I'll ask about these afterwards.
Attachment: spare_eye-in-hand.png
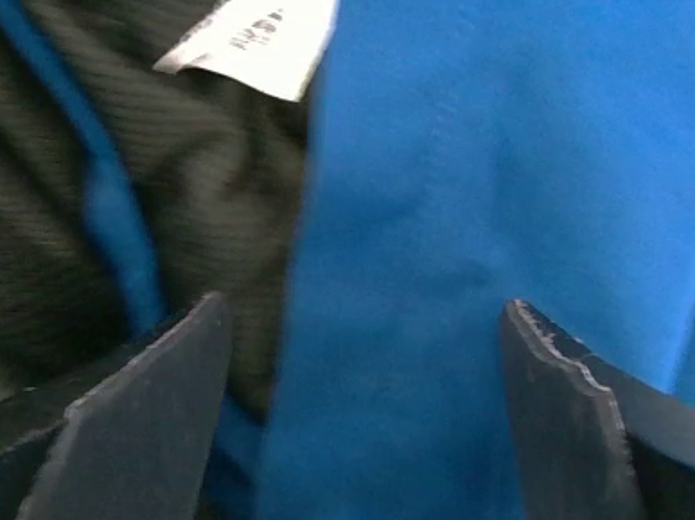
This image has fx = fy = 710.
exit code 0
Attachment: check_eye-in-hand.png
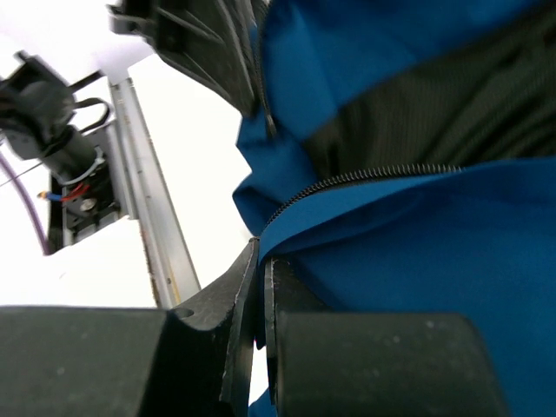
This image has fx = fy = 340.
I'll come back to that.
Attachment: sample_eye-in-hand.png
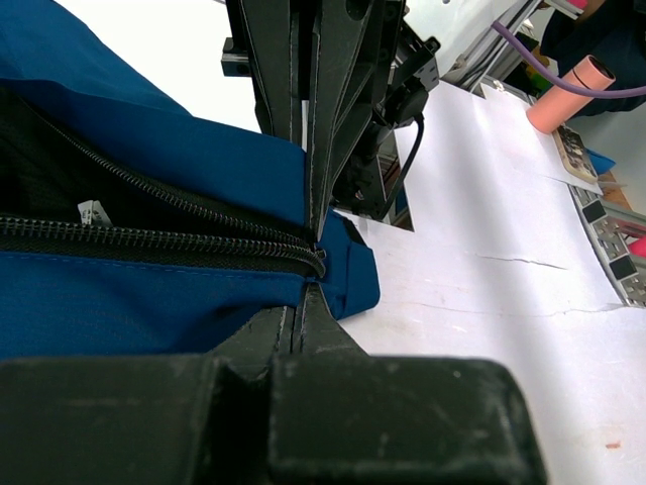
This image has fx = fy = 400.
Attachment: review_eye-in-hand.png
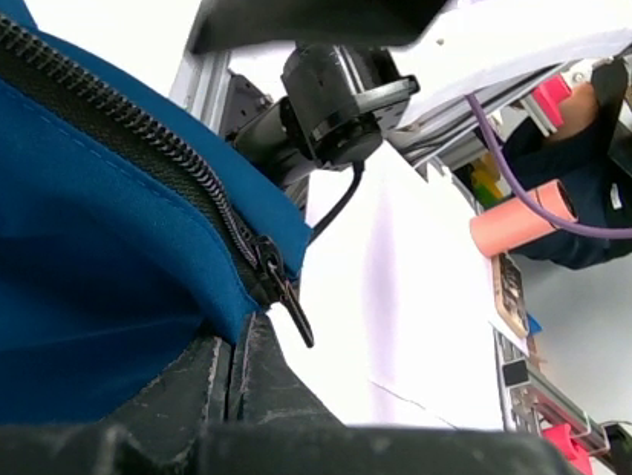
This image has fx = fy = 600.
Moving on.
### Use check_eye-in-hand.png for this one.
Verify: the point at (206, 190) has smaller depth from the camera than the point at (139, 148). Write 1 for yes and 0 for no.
1

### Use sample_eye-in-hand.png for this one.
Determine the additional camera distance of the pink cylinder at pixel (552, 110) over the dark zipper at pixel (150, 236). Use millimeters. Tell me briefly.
Around 649 mm, I think.

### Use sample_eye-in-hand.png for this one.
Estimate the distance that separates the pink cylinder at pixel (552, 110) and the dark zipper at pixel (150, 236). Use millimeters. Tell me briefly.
860 mm

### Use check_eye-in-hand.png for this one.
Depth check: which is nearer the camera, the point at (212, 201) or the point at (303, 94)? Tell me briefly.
The point at (303, 94), it seems.

